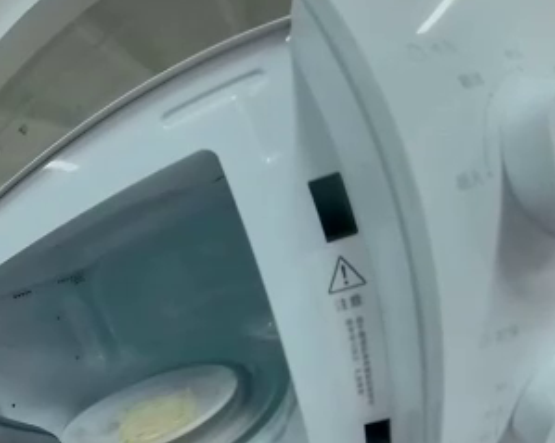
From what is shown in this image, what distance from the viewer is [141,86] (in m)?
0.098

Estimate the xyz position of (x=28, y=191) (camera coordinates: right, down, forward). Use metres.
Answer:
(-0.110, -0.022, 0.098)

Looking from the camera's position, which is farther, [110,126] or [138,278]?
[138,278]

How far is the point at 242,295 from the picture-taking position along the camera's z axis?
34.9 centimetres

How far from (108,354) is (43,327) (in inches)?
4.75

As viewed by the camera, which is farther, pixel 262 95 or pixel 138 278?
pixel 138 278

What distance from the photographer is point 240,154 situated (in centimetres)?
10.2

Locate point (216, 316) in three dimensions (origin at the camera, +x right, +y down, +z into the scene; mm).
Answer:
(-77, 123, 350)

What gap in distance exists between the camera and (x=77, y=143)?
0.100 m

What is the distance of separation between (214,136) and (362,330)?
0.291 feet

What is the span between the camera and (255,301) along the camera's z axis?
34.9 centimetres

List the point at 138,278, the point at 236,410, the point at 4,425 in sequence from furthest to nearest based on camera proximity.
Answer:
the point at 138,278 > the point at 236,410 > the point at 4,425

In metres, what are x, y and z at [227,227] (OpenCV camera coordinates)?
(-0.059, 0.006, 0.343)

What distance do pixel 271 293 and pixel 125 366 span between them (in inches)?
14.63

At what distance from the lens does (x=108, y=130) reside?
10.0 centimetres

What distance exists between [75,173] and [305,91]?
3.71 inches

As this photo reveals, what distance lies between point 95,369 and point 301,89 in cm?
41.4

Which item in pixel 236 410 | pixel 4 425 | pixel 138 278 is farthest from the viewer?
pixel 138 278

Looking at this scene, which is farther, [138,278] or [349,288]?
[138,278]

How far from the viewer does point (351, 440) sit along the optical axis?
10.3 centimetres

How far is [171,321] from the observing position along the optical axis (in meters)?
0.351

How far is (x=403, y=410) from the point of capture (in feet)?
0.314

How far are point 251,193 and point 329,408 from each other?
0.091m
